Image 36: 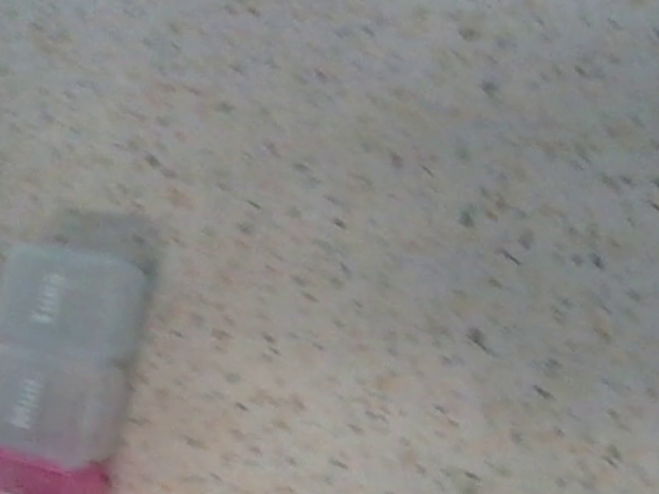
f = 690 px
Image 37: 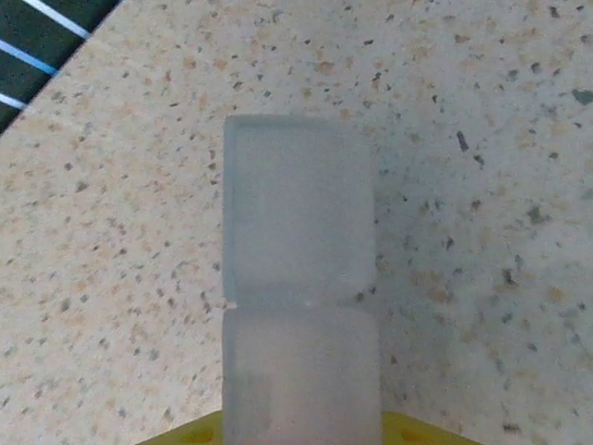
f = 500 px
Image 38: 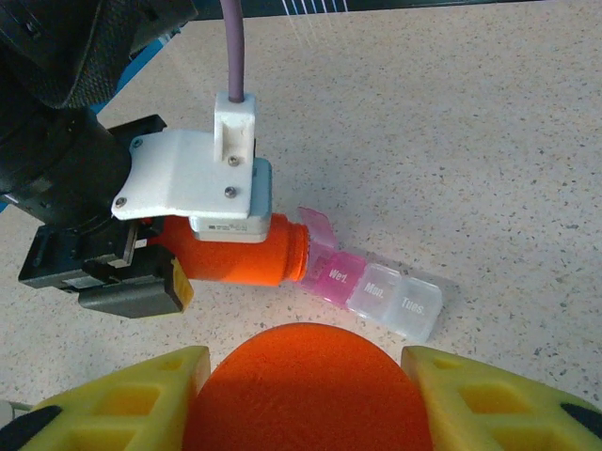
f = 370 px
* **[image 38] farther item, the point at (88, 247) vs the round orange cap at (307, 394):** point at (88, 247)
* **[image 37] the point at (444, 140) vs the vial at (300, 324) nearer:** vial at (300, 324)
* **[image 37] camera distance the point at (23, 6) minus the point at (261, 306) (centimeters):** 9.3
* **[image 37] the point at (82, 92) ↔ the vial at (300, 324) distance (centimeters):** 14.3
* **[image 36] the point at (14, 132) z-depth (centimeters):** 23.1
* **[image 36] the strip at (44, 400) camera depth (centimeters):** 18.1
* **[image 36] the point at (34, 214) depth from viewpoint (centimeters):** 22.2
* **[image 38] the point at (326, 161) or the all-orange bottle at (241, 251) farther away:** point at (326, 161)
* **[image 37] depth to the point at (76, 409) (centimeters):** 15.2
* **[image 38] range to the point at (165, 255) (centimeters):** 20.5
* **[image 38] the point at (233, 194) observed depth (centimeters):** 17.8
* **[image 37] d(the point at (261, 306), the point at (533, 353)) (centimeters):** 7.0
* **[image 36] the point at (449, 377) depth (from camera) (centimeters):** 17.5
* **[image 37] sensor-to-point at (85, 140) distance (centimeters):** 16.8
